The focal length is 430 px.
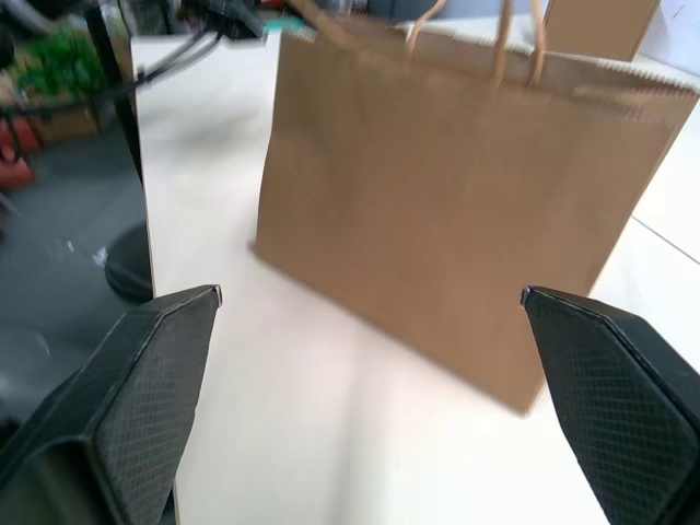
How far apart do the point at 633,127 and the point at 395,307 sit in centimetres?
13.6

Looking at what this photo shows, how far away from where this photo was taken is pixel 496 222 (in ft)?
0.640

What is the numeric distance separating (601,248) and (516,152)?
0.172ft

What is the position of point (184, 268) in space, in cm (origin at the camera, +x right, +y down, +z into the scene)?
(-10.7, 0.4, 28.8)

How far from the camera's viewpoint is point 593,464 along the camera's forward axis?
7.2 cm

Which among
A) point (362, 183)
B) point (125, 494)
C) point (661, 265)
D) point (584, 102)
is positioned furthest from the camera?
point (661, 265)

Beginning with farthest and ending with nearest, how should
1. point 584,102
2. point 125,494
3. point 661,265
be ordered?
point 661,265, point 584,102, point 125,494

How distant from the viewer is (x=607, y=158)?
16.5 centimetres

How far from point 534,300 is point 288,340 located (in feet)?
0.548

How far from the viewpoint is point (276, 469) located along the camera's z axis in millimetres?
192

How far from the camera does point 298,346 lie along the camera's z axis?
0.242m

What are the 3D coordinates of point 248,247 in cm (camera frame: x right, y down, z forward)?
(-6.7, -1.0, 30.6)

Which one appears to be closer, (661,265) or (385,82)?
(385,82)

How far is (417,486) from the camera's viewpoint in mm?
188

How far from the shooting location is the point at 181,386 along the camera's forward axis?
0.252ft

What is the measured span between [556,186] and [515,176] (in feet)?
0.055

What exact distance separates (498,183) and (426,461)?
0.426 ft

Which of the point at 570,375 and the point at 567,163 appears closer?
the point at 570,375

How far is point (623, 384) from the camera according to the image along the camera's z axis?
0.213ft

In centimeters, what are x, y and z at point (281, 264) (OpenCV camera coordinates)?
(-4.0, 0.1, 27.6)

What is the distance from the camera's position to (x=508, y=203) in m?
0.190

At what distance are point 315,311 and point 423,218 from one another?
0.090 m

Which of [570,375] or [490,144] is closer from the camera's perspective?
[570,375]
